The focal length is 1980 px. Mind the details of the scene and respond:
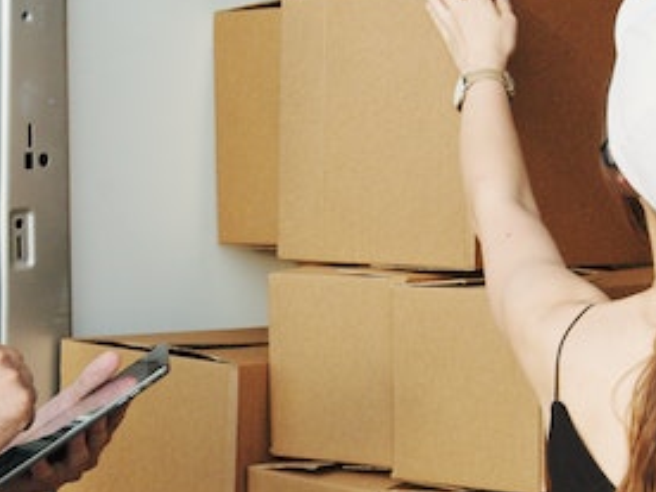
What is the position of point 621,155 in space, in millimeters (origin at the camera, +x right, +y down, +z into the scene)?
(218, -67, 1458)

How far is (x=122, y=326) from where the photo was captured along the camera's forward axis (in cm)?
246

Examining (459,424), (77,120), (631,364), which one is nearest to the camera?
(631,364)

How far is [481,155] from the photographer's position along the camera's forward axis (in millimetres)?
1850

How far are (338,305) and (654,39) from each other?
2.63ft

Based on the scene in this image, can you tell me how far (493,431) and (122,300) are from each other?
64cm

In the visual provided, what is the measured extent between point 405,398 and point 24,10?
2.19 ft

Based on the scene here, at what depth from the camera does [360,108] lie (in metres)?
2.13

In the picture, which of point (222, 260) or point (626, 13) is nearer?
point (626, 13)

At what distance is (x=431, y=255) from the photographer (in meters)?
2.07

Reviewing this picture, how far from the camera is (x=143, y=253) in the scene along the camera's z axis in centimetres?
249

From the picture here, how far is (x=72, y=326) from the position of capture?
241 cm

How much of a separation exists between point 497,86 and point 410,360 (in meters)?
0.34

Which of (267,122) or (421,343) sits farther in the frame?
(267,122)

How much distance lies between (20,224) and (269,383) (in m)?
0.37

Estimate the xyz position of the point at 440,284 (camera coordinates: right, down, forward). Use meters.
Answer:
(0.12, 0.04, 2.06)

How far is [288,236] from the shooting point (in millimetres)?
2225

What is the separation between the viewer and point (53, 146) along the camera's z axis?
237cm

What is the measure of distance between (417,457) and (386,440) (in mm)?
65

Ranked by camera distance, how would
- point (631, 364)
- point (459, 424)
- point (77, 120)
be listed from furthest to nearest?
point (77, 120), point (459, 424), point (631, 364)

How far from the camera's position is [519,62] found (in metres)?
2.00

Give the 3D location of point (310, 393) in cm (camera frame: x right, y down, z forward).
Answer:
(-2, 16, 219)

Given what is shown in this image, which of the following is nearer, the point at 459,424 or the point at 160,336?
the point at 459,424
